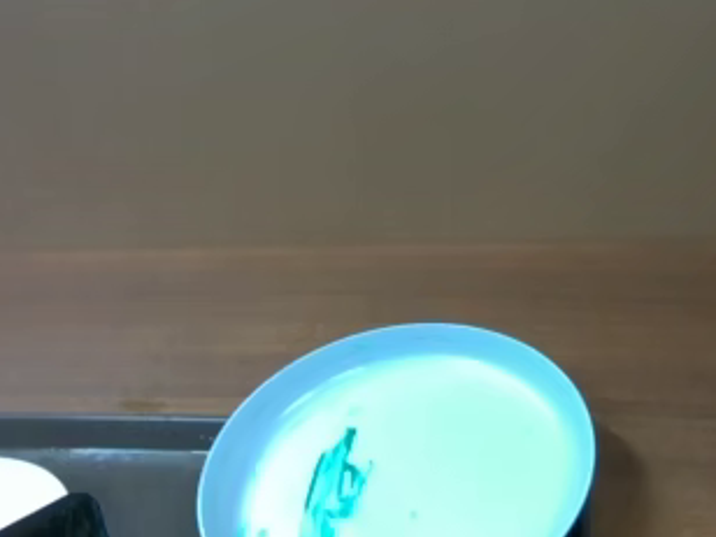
depth to the pale-blue plate seen at (398,480) = 35.9 cm
dist the pale-blue plate seen at (398,480) to the spot at (456,419) = 4.6 cm
point-to-point distance the spot at (533,84)–the spot at (308,231) = 23.7 cm
the spot at (454,59) camera depth = 55.6 cm
true distance the spot at (119,521) to the spot at (115,156) = 39.1 cm
